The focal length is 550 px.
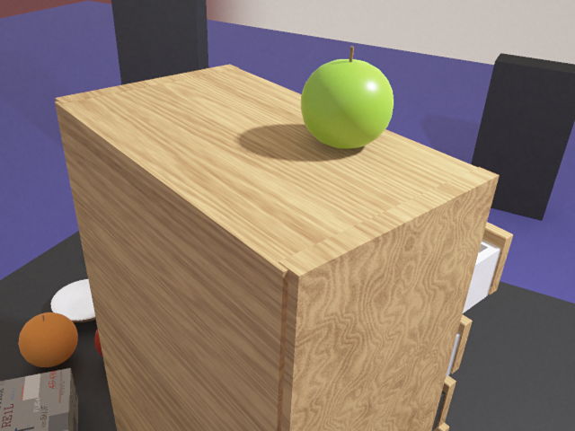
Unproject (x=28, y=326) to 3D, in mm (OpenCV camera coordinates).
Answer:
(-353, 151, 752)

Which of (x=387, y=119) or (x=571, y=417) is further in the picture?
(x=571, y=417)

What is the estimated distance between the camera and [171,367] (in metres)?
0.445

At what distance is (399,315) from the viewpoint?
360 mm

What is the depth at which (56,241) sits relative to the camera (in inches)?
83.60

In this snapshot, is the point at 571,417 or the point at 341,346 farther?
the point at 571,417

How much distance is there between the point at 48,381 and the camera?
2.223ft

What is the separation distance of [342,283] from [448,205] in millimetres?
92

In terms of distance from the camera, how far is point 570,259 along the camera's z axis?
84.57 inches

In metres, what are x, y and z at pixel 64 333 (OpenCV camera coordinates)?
(-0.305, 0.161, 0.754)

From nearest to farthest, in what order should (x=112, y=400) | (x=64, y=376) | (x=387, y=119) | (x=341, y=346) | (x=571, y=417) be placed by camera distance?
1. (x=341, y=346)
2. (x=387, y=119)
3. (x=112, y=400)
4. (x=64, y=376)
5. (x=571, y=417)

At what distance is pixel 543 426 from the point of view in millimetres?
721

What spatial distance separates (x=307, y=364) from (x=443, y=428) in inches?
14.97

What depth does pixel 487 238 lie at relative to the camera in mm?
506

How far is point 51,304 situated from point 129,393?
13.82 inches

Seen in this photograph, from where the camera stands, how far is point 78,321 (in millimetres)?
834

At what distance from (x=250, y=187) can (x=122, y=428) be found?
440 mm

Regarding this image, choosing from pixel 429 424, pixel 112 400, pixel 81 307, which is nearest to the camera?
pixel 429 424

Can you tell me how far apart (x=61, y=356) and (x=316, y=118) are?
0.567 meters

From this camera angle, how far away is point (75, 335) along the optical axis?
0.775 metres

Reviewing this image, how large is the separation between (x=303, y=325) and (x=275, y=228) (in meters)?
0.055

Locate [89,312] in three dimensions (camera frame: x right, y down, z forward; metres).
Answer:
(-0.312, 0.152, 0.871)

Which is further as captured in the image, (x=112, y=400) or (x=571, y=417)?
(x=571, y=417)
